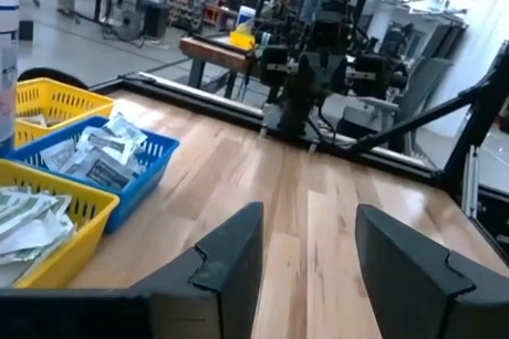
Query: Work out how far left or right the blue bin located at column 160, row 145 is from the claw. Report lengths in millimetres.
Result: left by 152 millimetres
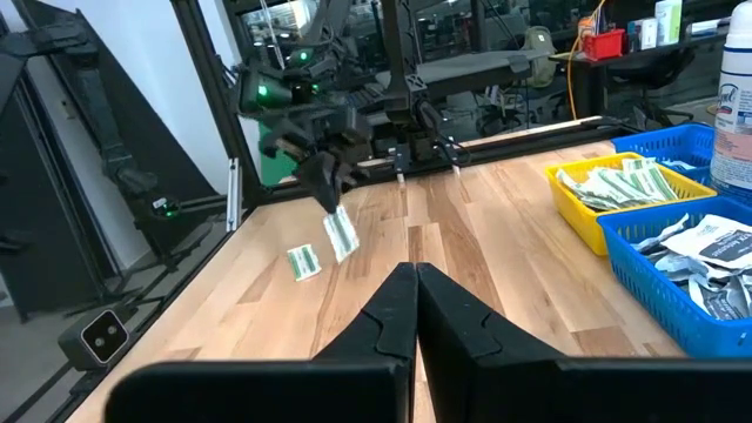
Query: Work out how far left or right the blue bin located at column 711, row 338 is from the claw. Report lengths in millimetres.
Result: right by 189 millimetres
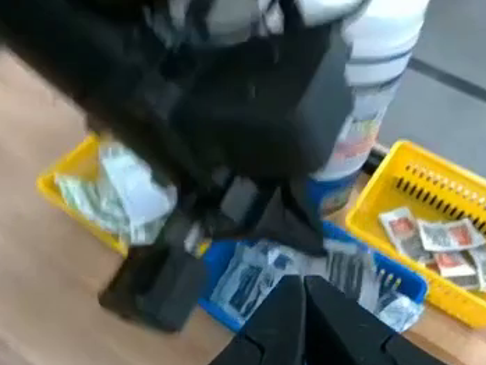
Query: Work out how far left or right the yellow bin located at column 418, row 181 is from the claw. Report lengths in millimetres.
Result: right by 133 millimetres
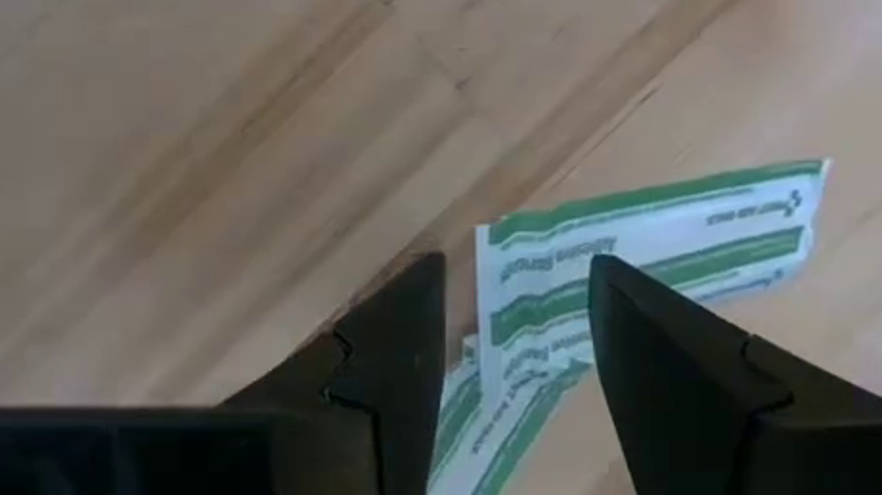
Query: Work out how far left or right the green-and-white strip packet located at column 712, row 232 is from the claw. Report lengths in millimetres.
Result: right by 42 millimetres
